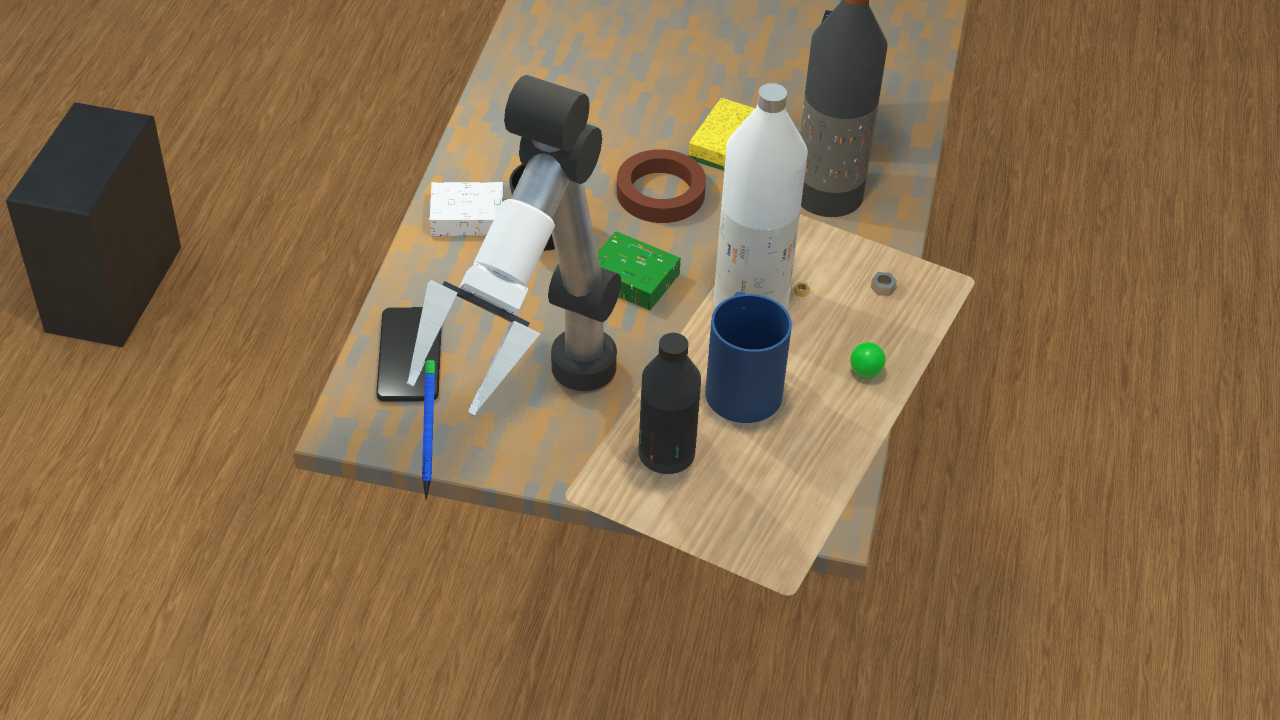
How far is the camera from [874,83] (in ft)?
6.985

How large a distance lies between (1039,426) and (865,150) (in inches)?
41.38

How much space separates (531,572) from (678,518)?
3.172 feet

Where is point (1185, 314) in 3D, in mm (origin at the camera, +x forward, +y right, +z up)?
(3299, 978, 82)

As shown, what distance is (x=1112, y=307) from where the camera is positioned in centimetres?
330.6

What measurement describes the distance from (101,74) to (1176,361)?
214.0 cm

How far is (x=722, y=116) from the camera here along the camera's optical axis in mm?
2345

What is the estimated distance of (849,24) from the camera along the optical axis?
2.081 m

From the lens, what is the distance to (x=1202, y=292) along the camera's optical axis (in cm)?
333.9

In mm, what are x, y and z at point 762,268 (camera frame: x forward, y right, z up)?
(2060, 137, 102)

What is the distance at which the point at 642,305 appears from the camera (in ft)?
7.037

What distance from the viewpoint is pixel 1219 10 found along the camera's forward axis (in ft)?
12.905

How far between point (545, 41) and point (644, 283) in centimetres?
51.0

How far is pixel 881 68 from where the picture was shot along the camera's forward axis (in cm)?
212.4

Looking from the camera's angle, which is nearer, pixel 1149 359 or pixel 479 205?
pixel 479 205

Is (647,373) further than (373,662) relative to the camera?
No

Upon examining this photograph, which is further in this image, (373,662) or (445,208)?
(373,662)
